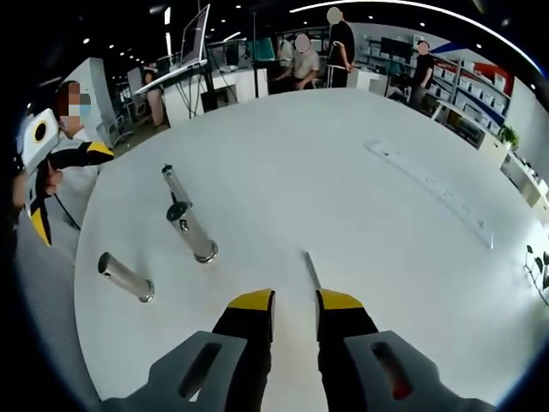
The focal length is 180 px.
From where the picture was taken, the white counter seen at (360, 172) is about 9.8 in away.
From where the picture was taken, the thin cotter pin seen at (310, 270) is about 6.1 in away.
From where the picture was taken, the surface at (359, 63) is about 135.4 in away.
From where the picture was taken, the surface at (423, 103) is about 116.7 in away.
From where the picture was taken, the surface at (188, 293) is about 5.4 in away.
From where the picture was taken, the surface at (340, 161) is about 10.5 in away.
